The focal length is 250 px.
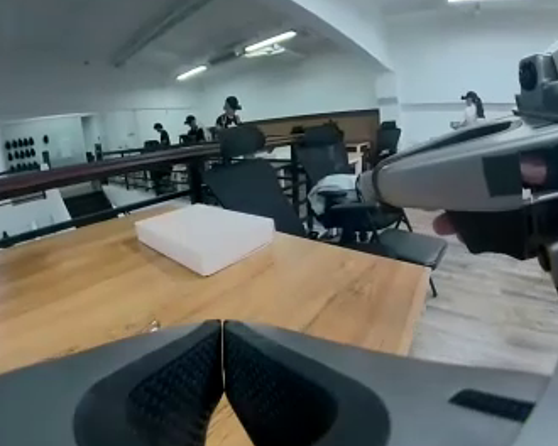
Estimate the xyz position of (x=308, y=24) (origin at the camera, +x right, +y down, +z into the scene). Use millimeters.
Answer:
(396, -2020, 2227)

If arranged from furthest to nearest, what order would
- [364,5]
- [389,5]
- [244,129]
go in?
1. [389,5]
2. [364,5]
3. [244,129]

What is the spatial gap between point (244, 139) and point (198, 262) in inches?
33.89

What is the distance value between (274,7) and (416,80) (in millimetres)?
3760

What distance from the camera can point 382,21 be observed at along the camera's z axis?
12.939 ft

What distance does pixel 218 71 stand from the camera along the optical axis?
5.374 m

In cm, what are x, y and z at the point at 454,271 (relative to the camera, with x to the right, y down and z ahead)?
(136.1, 38.5, 188.0)

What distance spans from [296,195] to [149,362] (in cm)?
240.9

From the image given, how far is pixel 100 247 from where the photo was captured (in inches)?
24.48

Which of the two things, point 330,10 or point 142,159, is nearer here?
point 142,159

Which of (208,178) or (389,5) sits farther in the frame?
(389,5)

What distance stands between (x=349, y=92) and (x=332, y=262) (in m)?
5.543

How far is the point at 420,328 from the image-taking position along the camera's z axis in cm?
137.2

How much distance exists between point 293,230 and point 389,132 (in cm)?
422.6

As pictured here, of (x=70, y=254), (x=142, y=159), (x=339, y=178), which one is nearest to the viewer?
(x=70, y=254)

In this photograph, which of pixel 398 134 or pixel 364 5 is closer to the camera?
pixel 364 5

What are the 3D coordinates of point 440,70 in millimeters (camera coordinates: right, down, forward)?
(3095, -2670, 4019)

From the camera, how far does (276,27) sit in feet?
14.623

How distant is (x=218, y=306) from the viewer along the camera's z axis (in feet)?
1.400

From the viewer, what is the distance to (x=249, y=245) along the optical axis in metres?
0.605

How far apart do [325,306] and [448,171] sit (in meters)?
0.362

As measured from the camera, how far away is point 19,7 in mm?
1692

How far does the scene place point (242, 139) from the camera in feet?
3.914
